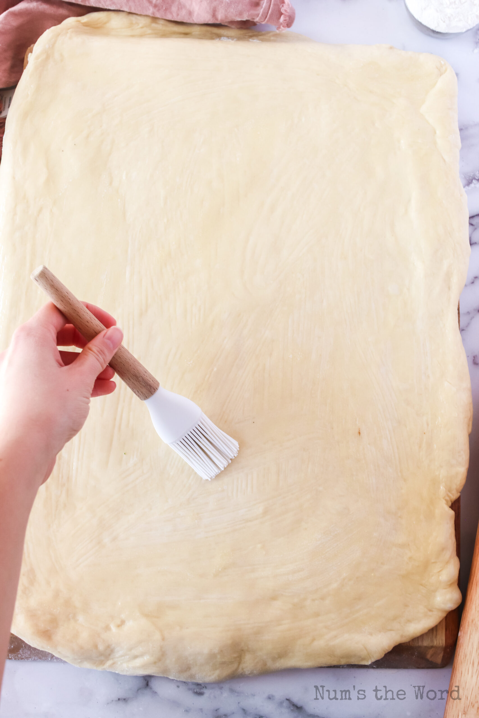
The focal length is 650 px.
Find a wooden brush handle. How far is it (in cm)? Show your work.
Pixel: (95, 328)
Edges: (36, 269), (152, 394)
Size in pixels = √((152 − 36)² + (394 − 269)²) = 171 px
Actual size ≈ 12.3 cm
Depth = focal length × actual size / size in pixels = 650 × 12.3 / 171 = 46.8 cm
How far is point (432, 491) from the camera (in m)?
0.55
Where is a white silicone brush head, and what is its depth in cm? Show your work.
Pixel: (191, 433)
Edges: (152, 395), (225, 467)
Size in pixels = √((225 − 152)² + (467 − 395)²) = 103 px
Actual size ≈ 8.2 cm
Depth = focal length × actual size / size in pixels = 650 × 8.2 / 103 = 51.7 cm
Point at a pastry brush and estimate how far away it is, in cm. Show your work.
Pixel: (148, 388)
Edges: (36, 269), (224, 467)
Size in pixels = √((224 − 36)² + (467 − 269)²) = 273 px
Actual size ≈ 21.5 cm
Depth = focal length × actual size / size in pixels = 650 × 21.5 / 273 = 51.2 cm
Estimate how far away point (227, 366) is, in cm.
56.5
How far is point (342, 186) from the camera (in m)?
0.58
